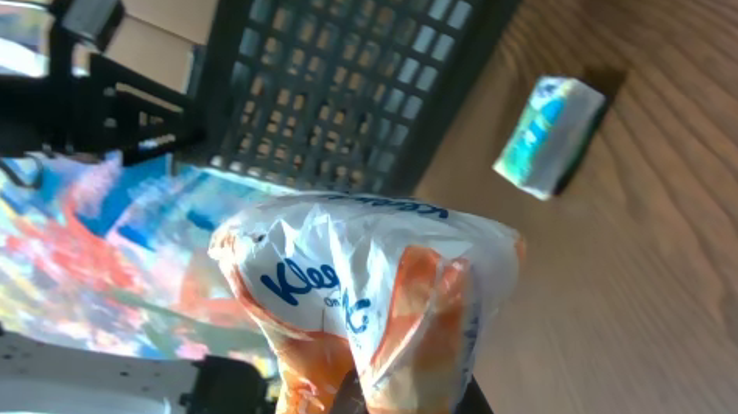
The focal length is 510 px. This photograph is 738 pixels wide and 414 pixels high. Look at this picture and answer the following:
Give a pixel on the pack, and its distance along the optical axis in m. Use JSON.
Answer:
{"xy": [366, 299], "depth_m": 0.074}

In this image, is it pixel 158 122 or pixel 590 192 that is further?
pixel 158 122

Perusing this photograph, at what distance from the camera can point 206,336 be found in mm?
1264

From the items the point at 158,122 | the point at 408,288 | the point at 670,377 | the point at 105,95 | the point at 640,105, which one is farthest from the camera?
the point at 158,122

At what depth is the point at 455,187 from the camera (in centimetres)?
50.1

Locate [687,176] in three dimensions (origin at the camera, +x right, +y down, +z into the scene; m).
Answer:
(0.147, -0.014, 0.225)

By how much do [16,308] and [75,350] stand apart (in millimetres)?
890

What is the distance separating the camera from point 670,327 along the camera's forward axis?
20.5 cm

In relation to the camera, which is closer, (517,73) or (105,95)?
(105,95)

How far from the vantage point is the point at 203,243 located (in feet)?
3.67

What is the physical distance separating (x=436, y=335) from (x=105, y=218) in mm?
1161

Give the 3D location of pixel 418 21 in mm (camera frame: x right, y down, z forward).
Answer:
(50, -186, 511)

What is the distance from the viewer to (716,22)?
242mm

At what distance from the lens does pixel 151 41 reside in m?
0.88

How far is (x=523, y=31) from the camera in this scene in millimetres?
473

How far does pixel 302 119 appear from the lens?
0.56 metres

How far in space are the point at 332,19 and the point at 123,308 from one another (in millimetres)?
993

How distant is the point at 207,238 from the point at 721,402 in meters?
1.05
